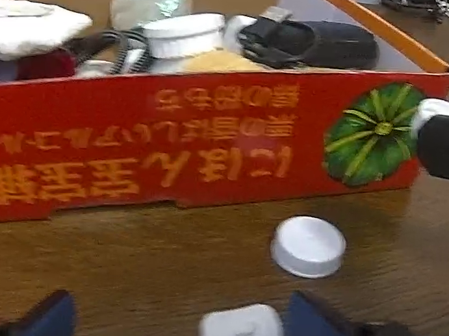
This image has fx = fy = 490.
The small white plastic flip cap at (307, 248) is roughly 3.0 centimetres across.
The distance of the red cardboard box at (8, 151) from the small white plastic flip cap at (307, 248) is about 13.0 centimetres.
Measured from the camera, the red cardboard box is 18.7 centimetres away.
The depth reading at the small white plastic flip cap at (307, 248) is 19.8 centimetres.
